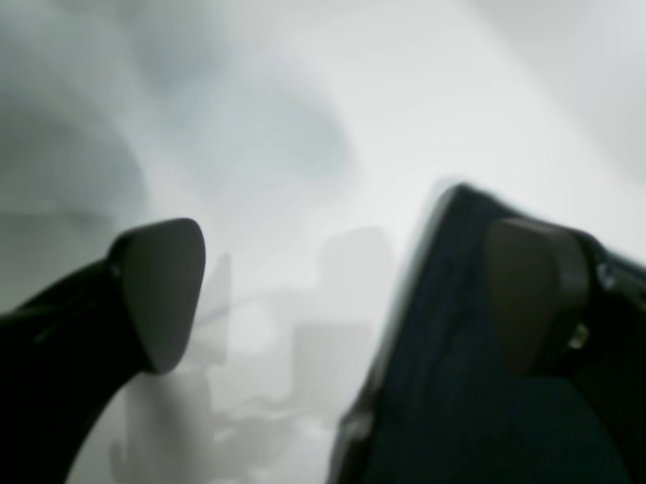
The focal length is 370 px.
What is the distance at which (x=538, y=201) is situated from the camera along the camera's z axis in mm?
169

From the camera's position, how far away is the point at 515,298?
0.248 ft

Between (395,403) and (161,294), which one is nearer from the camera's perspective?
(161,294)

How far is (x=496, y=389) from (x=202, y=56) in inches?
7.98

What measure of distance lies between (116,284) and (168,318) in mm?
16

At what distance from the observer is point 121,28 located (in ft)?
0.546

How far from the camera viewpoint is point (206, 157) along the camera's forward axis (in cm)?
16.5

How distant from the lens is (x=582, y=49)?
0.561 feet

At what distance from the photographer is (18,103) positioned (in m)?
0.164

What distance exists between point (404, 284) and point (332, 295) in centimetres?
3.4

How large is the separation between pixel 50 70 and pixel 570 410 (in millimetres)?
281

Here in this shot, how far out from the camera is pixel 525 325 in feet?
0.236

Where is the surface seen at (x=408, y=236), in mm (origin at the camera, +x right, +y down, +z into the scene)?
(39, -2, 166)

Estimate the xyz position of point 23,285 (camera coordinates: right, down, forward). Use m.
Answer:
(-0.125, 0.018, 0.162)

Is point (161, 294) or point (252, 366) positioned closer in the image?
point (161, 294)

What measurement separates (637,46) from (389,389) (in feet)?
0.690

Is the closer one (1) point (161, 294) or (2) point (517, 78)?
(1) point (161, 294)

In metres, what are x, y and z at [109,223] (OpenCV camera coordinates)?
(-0.091, -0.008, 0.163)

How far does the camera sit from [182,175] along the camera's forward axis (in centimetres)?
16.5

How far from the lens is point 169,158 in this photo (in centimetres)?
16.5

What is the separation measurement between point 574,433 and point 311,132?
0.190m
